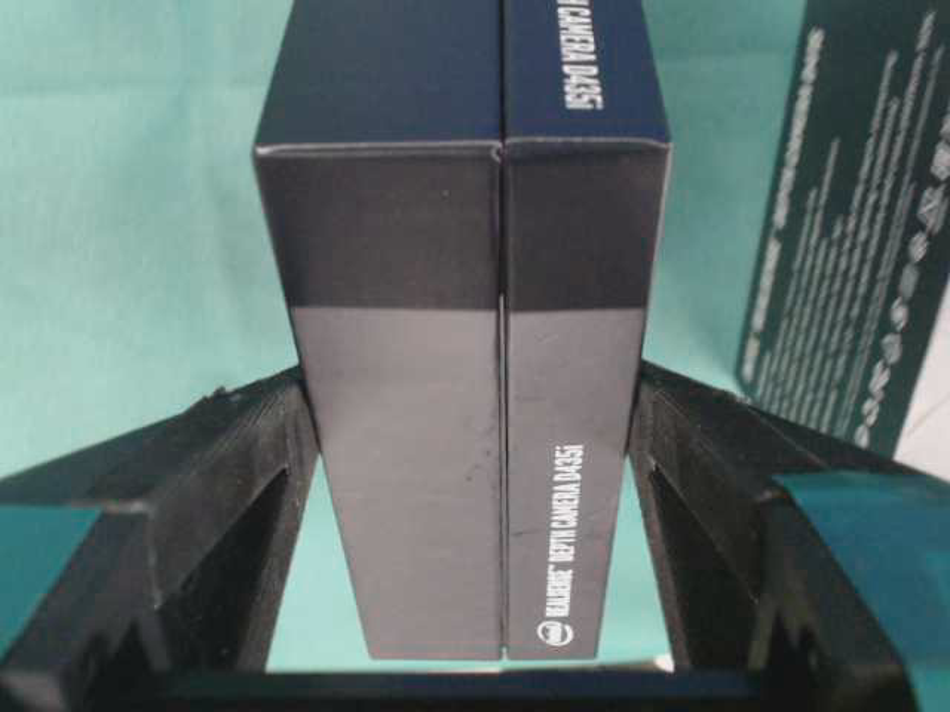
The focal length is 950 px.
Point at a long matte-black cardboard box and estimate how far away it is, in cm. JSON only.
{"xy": [377, 149], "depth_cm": 11.5}
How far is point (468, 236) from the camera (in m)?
0.124
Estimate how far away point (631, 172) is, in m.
0.116
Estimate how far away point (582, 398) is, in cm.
14.5
